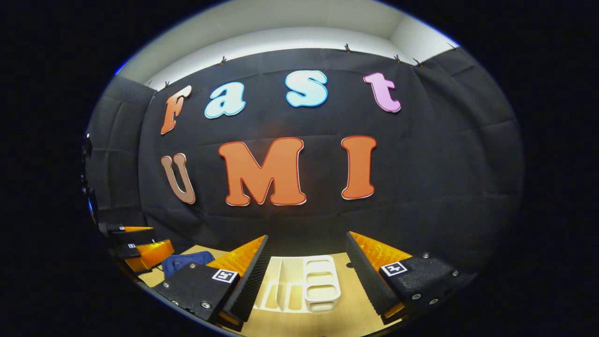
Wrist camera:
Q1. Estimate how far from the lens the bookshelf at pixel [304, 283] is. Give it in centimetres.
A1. 32

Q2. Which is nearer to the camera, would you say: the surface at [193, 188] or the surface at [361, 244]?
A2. surface at [361, 244]

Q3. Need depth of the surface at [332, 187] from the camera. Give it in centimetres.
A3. 61

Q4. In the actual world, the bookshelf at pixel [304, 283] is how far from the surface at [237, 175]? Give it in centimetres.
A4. 51

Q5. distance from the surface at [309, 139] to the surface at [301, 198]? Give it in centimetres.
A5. 27

